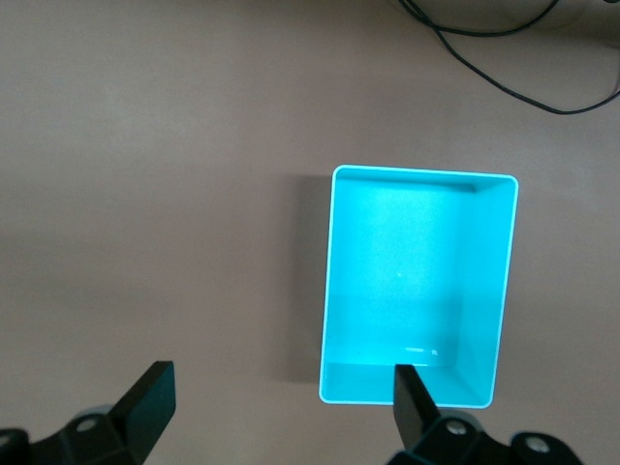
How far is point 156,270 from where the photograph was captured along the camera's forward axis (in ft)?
1.91

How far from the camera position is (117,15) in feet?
1.76

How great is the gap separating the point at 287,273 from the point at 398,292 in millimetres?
179

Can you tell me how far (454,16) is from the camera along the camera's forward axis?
551 mm

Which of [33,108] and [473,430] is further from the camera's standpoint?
[33,108]

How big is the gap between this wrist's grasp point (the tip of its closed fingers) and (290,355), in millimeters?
462

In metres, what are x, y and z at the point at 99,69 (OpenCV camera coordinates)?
(-0.312, -0.242, 0.544)

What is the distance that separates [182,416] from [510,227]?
0.57 m

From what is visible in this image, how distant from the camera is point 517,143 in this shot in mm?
576

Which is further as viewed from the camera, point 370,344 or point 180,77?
point 370,344

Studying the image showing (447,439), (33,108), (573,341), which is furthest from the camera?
(573,341)

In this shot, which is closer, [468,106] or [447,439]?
[447,439]

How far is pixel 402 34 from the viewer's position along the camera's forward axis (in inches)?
21.72

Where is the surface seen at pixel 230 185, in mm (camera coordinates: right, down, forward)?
(-125, -74, 570)

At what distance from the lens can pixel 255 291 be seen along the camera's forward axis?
1.938 ft

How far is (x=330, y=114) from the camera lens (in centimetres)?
56.2

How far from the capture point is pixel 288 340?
602 mm

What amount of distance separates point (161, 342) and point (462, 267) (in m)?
0.49

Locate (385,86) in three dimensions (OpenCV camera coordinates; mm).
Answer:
(109, -221, 560)

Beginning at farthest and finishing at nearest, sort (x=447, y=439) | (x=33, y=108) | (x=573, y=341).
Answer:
(x=573, y=341), (x=33, y=108), (x=447, y=439)

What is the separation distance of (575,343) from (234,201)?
1.985 feet

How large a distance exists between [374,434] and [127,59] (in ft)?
2.32

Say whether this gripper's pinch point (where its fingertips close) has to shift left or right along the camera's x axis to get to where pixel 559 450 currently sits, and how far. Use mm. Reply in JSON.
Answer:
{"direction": "right", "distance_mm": 72}

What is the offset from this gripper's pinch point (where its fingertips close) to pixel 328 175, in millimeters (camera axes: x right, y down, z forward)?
(36, -149, 409)

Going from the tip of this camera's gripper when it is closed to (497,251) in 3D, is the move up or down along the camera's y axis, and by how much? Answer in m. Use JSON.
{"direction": "up", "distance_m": 0.036}

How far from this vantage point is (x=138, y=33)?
0.54 m

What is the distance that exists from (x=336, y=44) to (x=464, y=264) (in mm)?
390
